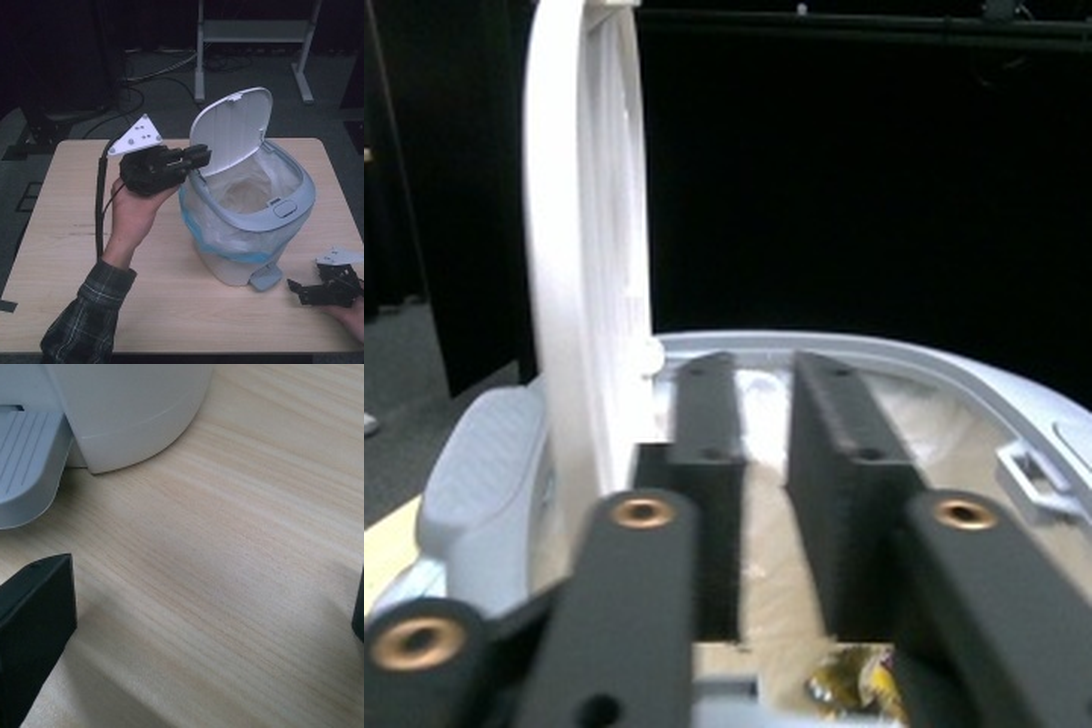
The spot at (x=516, y=250) appears at a camera distance of 5ft.
The spot at (x=957, y=220) sits 4ft from the camera.
The real-world distance between the spot at (x=957, y=220) and the spot at (x=1005, y=359) is approximately 1ft.
